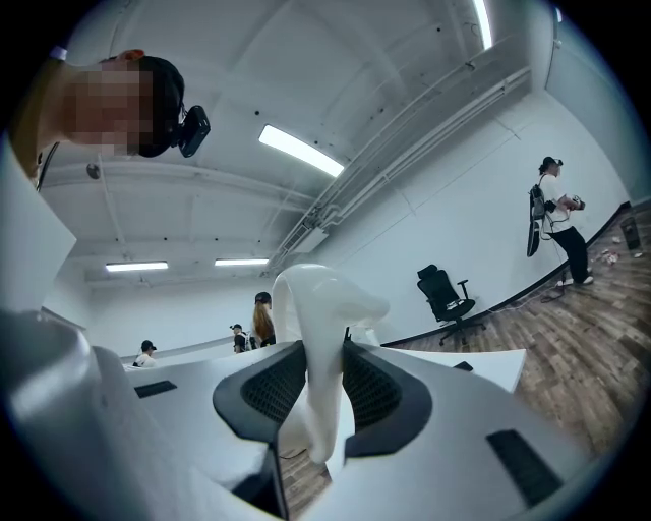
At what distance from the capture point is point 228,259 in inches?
108.80

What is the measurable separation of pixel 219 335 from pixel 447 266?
4.86 m

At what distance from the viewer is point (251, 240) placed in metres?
3.42

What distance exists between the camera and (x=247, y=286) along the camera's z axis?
13.308ft

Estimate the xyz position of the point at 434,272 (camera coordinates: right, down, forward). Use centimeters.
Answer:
(177.6, 14.7, 222.4)

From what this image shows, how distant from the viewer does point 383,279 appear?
9.572 ft

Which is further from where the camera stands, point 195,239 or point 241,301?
point 241,301

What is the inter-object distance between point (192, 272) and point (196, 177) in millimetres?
2368

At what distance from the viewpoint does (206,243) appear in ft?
9.01

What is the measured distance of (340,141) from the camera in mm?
2344

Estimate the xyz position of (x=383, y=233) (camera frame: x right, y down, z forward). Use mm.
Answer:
(1122, -585, 2887)

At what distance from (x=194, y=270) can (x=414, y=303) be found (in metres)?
4.83

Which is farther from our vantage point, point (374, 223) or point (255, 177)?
point (374, 223)

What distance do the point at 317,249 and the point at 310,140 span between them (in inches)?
101.65

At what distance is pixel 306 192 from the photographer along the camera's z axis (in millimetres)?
3063

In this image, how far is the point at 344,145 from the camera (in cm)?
242.5

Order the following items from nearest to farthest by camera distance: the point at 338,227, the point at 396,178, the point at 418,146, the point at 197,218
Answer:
the point at 418,146
the point at 197,218
the point at 396,178
the point at 338,227

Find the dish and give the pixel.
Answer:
[320, 335]
